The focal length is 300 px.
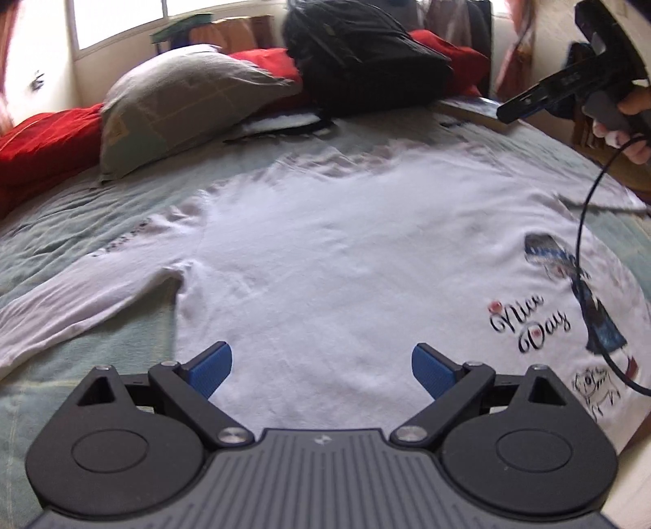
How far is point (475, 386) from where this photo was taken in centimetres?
7.6

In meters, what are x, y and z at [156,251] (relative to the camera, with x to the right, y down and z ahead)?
(-0.172, -0.024, 0.283)

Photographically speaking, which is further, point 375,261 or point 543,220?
point 543,220

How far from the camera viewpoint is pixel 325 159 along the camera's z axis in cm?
40.2

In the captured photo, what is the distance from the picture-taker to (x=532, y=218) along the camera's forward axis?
0.286m

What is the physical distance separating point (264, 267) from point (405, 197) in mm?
175

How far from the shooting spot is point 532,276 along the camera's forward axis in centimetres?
22.6

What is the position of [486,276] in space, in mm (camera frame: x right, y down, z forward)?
(140, 2, 231)

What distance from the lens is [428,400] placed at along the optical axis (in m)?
0.162

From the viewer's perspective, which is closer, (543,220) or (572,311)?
(572,311)

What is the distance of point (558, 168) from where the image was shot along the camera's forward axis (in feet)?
1.388

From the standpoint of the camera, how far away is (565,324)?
0.187 metres

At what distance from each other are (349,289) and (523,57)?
2159mm

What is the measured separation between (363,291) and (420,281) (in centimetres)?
4.8

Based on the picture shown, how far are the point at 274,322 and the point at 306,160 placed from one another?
0.281 metres

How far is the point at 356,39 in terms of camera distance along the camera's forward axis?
1.596 feet

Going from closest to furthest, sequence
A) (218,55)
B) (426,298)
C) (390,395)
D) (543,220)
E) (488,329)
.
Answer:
(390,395) < (488,329) < (426,298) < (543,220) < (218,55)

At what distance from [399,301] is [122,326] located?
0.739ft

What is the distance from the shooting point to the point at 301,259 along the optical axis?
0.258m

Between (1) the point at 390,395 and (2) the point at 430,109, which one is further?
(2) the point at 430,109

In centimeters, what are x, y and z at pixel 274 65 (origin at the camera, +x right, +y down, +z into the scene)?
(-13.7, -59.6, 70.9)

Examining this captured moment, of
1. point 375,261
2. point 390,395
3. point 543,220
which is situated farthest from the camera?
point 543,220

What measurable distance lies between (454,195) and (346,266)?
17.6 cm
